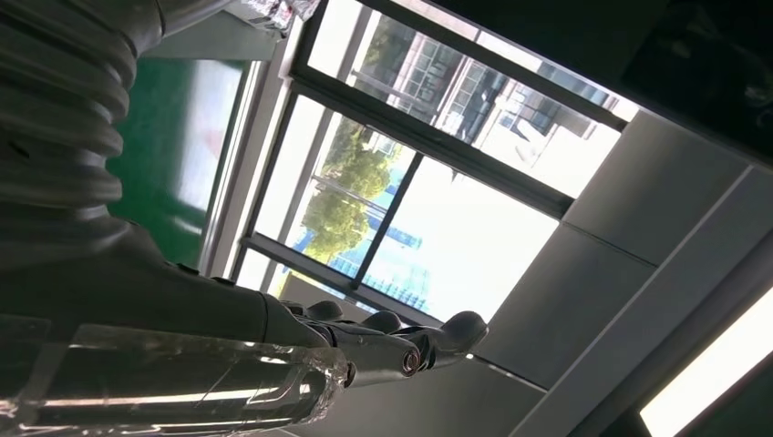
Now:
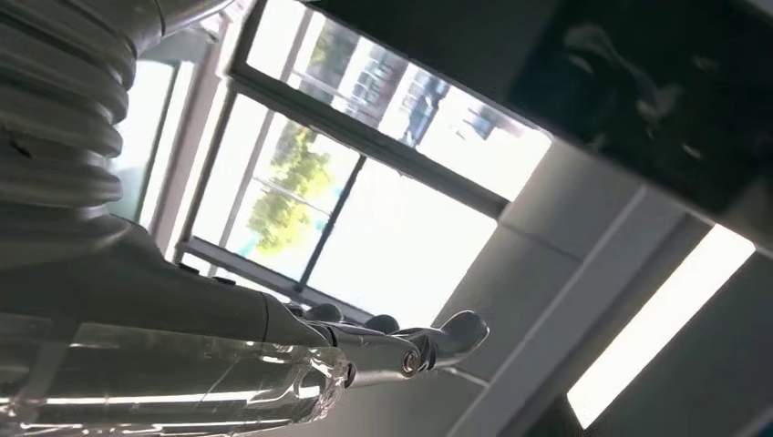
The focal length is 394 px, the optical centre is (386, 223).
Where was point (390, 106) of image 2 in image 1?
[443, 102]
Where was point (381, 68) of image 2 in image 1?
[434, 65]
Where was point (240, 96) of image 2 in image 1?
[299, 96]
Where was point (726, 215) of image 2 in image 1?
out of view
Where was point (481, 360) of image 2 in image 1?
[540, 365]
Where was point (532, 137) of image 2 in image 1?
[597, 132]
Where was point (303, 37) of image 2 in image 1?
[360, 38]
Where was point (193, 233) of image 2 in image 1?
[255, 229]
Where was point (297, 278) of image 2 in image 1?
[353, 275]
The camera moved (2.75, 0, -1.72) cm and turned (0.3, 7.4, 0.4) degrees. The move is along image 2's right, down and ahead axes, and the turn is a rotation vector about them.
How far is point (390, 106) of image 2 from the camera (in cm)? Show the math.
Same point in image 1: (443, 102)
Lens distortion: small
Without the rotation = (443, 102) rotated by (-0.3, -7.4, -0.4) degrees = (391, 105)
Disparity in x = 391 − 390 = 1 px, too small to triangulate
Depth ≈ 258.4 cm
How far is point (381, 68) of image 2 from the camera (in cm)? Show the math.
Same point in image 1: (434, 65)
Lens distortion: small
Without the rotation = (434, 65) rotated by (-0.3, -7.4, -0.4) degrees = (382, 68)
Disparity in x = 382 − 381 = 1 px, too small to triangulate
Depth ≈ 251.8 cm
